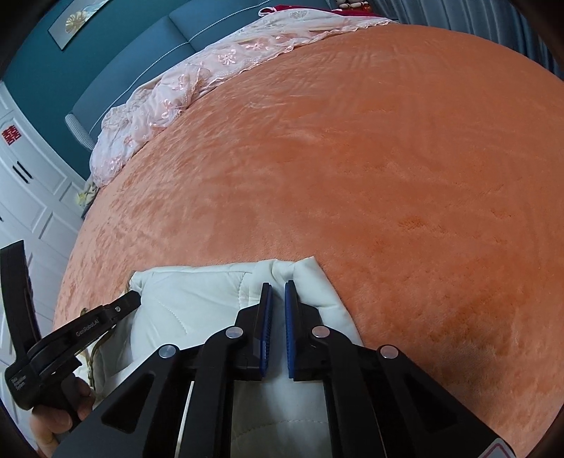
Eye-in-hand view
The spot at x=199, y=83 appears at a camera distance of 67.8 cm.
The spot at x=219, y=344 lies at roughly 6.8 cm from the camera.
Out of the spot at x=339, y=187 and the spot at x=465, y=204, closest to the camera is the spot at x=465, y=204.
